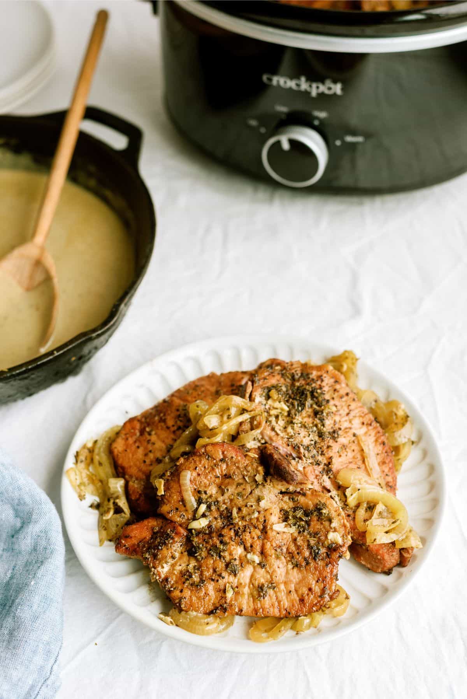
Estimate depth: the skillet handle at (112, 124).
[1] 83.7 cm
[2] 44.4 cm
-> 1
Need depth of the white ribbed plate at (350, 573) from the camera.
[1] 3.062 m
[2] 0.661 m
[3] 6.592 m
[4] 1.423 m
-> 2
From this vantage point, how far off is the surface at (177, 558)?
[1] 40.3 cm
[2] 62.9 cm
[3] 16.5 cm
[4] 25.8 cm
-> 2
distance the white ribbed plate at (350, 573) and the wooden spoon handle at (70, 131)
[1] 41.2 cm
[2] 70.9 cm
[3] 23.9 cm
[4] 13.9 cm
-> 1
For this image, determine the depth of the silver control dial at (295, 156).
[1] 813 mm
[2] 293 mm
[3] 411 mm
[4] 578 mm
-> 1
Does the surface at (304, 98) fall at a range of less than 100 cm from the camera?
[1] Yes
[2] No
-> 1
